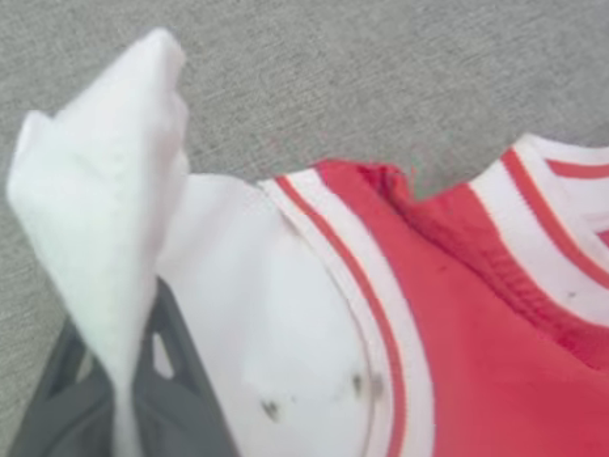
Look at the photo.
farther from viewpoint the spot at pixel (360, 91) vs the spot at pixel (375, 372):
spot at pixel (360, 91)
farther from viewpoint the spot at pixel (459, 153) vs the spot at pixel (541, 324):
spot at pixel (459, 153)
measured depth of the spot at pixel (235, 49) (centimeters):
20.7
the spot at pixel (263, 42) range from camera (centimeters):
21.0
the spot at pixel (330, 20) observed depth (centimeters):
21.8
